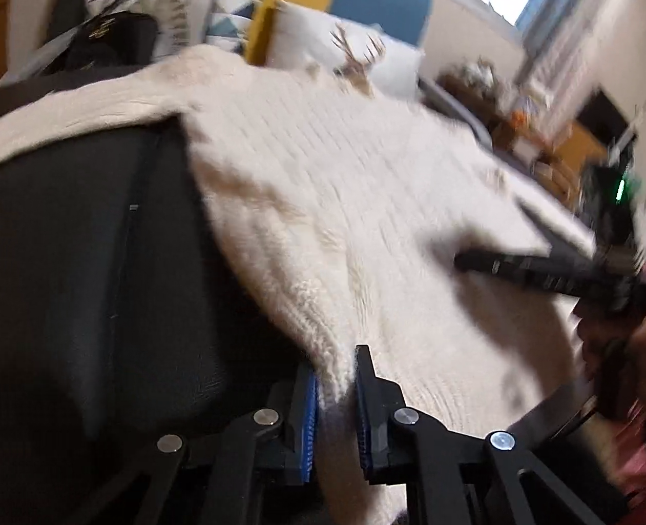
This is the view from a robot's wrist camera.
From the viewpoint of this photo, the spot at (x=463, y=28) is 1.080 meters away.
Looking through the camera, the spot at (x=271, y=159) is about 0.234 meters away.
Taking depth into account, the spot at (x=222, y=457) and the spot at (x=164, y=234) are 0.151 meters apart.
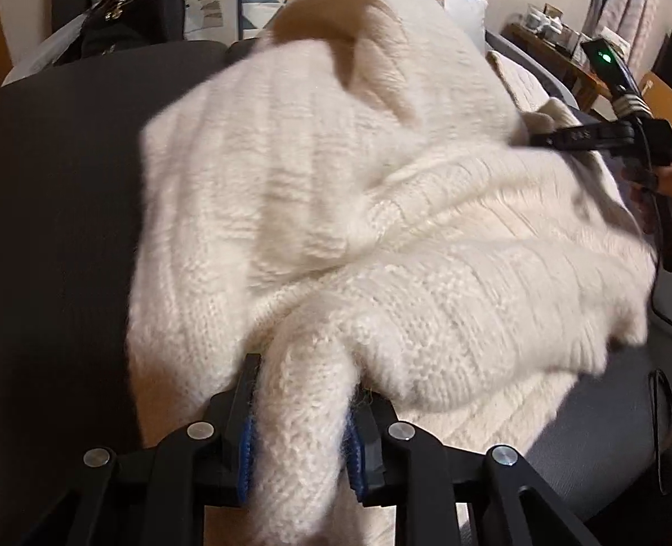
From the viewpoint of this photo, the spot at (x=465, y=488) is 0.067 meters away.
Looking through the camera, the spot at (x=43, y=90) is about 0.264 meters away.
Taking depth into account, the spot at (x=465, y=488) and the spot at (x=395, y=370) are 0.041 meters apart.
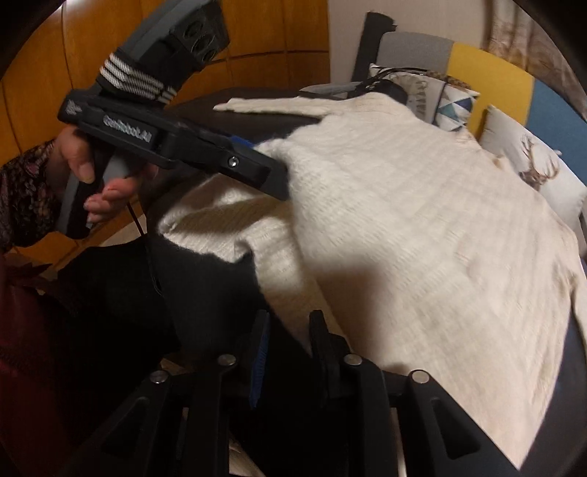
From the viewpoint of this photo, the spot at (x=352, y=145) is 0.244 meters away.
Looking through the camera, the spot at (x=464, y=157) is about 0.253 meters away.
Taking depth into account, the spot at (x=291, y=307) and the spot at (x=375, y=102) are 0.413 meters apart.
